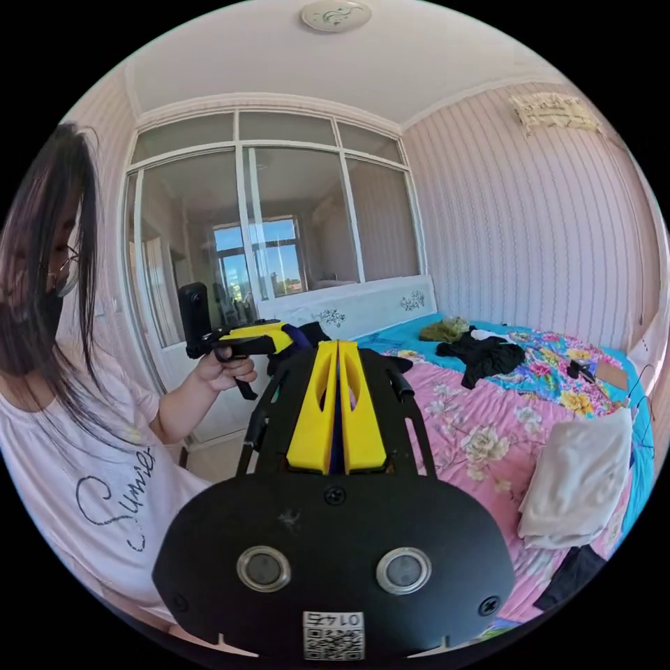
Find which of pixel 394,294 and pixel 442,372 lies farther from the camera. Tell me briefly. -> It's pixel 394,294.
How far would I have to move to get from pixel 394,294 to pixel 442,372 in a straight line, in feet? Round it. Tell me briefly. -> Around 4 ft, point to point.
Find the distance between pixel 464,233 and the camera. I need it in feet. Round it. Tell me briefly. -> Approximately 5 ft.
